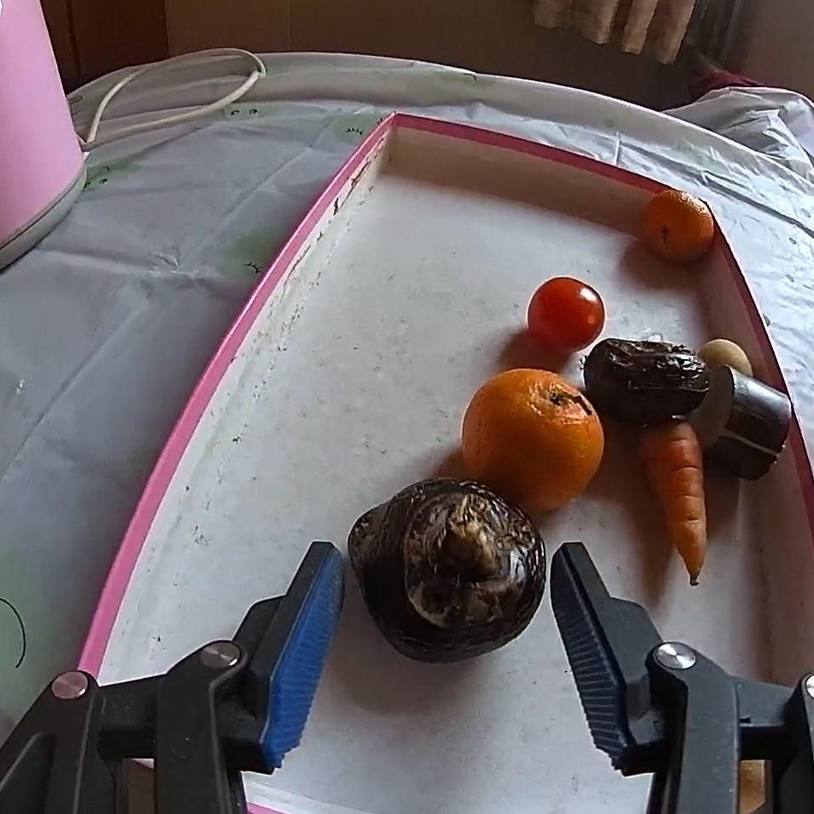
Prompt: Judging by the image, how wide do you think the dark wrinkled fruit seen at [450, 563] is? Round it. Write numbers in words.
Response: four centimetres

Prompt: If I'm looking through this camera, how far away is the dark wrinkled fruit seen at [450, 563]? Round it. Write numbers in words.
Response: eleven centimetres

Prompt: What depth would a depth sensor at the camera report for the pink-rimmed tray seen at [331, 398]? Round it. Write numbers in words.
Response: seventeen centimetres

